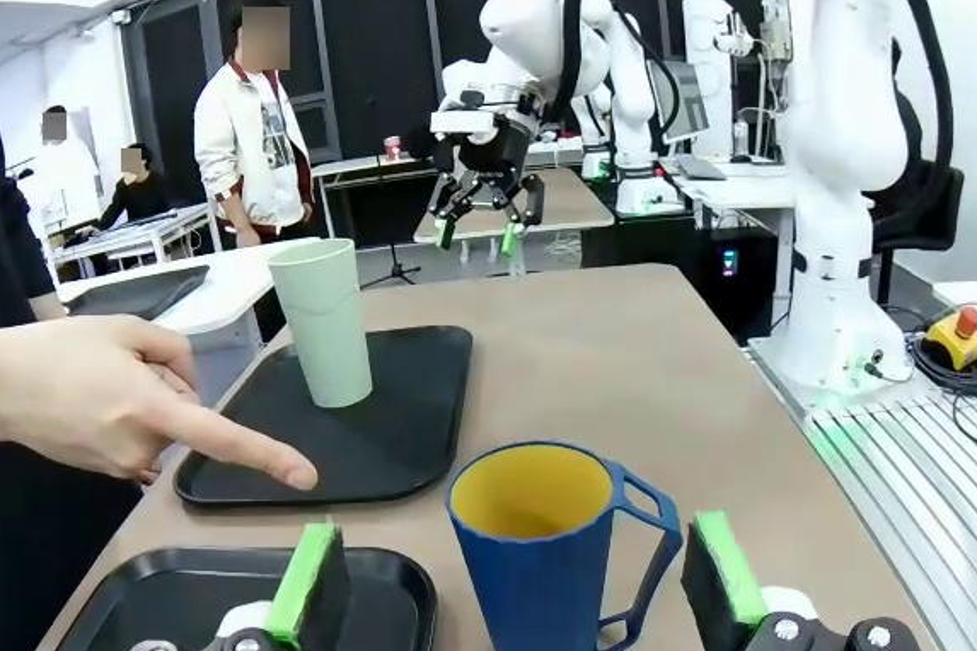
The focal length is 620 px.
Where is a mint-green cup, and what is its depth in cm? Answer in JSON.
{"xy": [314, 275], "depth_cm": 54.6}
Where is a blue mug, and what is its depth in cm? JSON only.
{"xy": [534, 506], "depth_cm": 31.9}
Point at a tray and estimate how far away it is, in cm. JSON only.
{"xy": [173, 595], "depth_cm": 36.7}
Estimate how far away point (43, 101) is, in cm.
385.1
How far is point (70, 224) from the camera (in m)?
3.102
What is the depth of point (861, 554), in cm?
35.1
